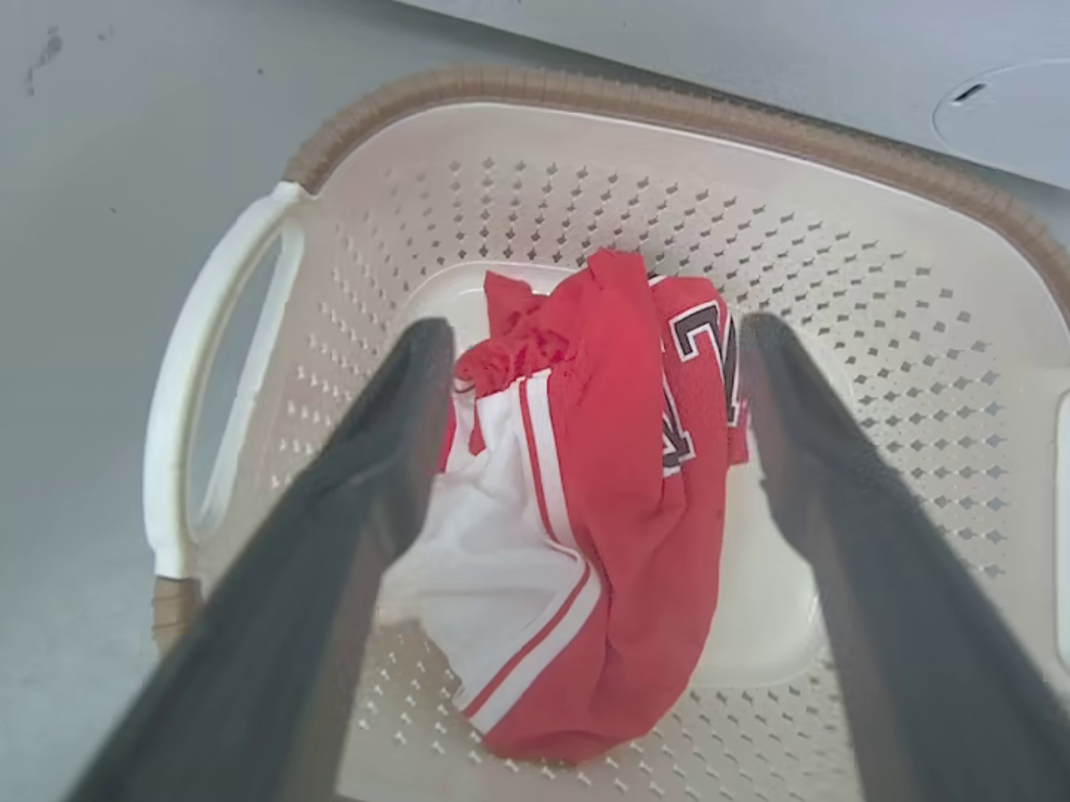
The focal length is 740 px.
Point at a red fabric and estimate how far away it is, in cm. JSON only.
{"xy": [593, 334], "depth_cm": 31.9}
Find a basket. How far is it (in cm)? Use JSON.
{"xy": [501, 171], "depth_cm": 30.1}
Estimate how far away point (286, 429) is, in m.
0.263
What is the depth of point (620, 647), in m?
0.281
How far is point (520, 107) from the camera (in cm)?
26.3
